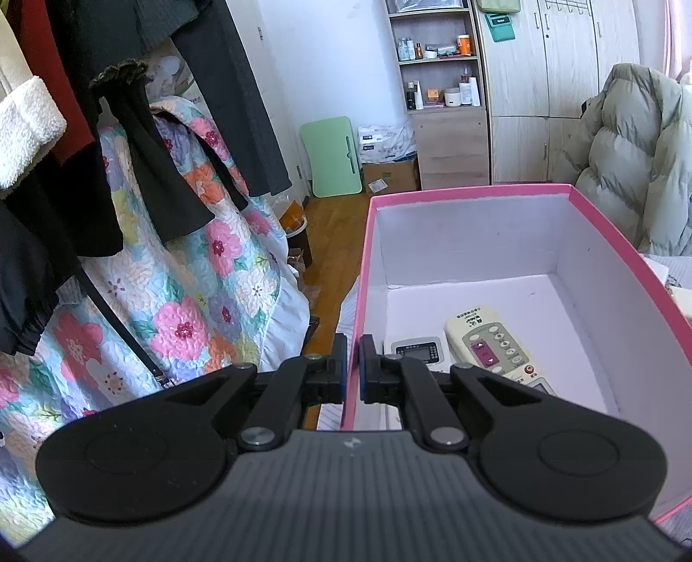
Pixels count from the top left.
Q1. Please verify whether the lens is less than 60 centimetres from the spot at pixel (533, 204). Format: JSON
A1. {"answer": true}

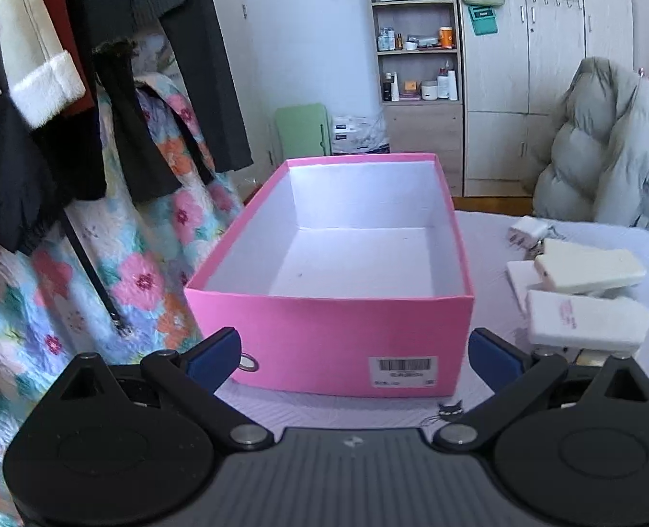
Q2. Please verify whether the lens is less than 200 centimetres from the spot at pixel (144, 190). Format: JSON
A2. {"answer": true}

